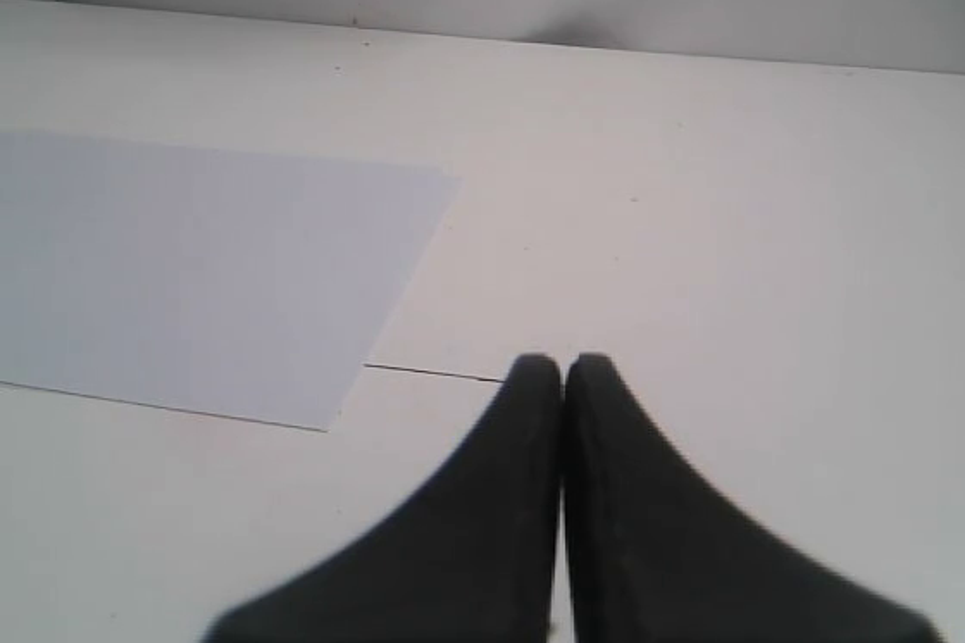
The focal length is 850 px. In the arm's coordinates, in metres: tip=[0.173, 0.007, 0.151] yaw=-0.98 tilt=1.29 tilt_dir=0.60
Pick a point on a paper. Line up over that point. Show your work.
Paper: pixel (178, 278)
Where the gripper would land: below the image
Error right in the image ≈ -0.181 m
Error up in the image ≈ 0.249 m
Image right, in the arm's axes = (cos(yaw), sin(yaw)) = (cos(-0.98), sin(-0.98)) = (0.557, -0.830)
Image up, in the arm's axes = (-sin(yaw), cos(yaw)) = (0.830, 0.557)
Move = error right × image right + error up × image up = -0.181 × (0.557, -0.830) + 0.249 × (0.830, 0.557) = (0.106, 0.289) m
Goal = tip + move = (0.173, 0.007) + (0.106, 0.289) = (0.279, 0.296) m
Distance to move = √(0.106² + 0.289²) = 0.308 m
Lined up before moving (within 0.02 m)? 0.308 ≥ 0.02, so no
